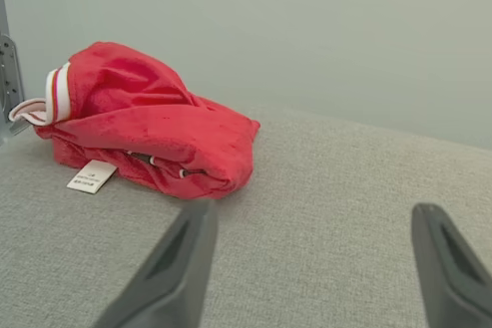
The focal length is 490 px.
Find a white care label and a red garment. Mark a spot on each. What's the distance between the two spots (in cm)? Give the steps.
White care label: pixel (88, 178), depth: about 36.9 cm
Red garment: pixel (120, 116), depth: about 35.3 cm
Gap in the image plane: about 5.5 cm
Depth gap = 36.9 - 35.3 = 1.6 cm
Total distance = sqrt(gap in the image plane^2 + depth gap^2) = sqrt(5.5^2 + 1.6^2) = 5.7 cm
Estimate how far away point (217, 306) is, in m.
0.288
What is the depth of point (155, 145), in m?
0.339
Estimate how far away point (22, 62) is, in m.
0.943
